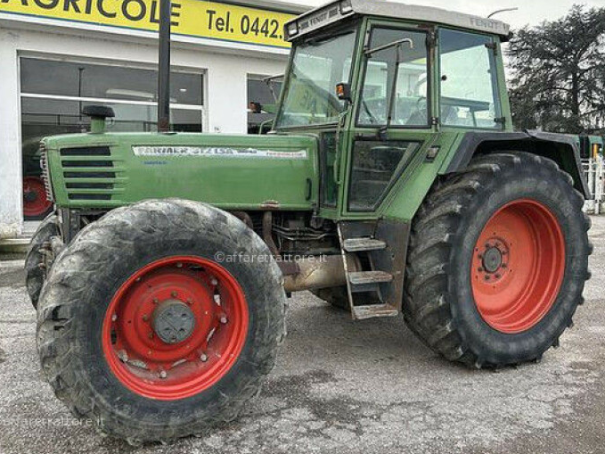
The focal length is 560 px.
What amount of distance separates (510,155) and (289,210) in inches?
61.7

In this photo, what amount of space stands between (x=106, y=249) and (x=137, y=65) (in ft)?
25.8

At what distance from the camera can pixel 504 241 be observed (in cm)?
415

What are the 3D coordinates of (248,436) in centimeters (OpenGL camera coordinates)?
(-27, -105, -286)

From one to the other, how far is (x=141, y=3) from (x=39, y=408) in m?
7.78

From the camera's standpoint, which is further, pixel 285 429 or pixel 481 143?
pixel 481 143

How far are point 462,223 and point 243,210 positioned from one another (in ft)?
4.75

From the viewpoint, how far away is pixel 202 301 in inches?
120

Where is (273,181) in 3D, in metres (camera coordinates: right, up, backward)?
(-0.19, 0.31, -3.80)

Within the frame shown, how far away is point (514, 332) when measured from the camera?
391 cm

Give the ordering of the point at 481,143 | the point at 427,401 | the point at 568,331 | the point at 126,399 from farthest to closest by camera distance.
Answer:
the point at 568,331
the point at 481,143
the point at 427,401
the point at 126,399

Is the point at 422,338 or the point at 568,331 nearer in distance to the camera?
the point at 422,338

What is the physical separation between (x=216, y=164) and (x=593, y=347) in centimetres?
316

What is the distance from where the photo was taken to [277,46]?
34.3ft

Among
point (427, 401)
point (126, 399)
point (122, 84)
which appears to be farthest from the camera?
point (122, 84)

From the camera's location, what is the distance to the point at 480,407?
324 cm

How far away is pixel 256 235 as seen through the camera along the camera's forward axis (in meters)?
3.04

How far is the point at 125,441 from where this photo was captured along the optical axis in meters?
2.79

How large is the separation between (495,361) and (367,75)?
2.09m

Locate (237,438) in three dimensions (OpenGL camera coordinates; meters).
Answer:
(-0.33, -1.06, -2.84)

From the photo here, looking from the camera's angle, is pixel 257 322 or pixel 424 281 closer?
pixel 257 322

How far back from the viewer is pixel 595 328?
4824 millimetres

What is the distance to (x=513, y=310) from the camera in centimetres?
413
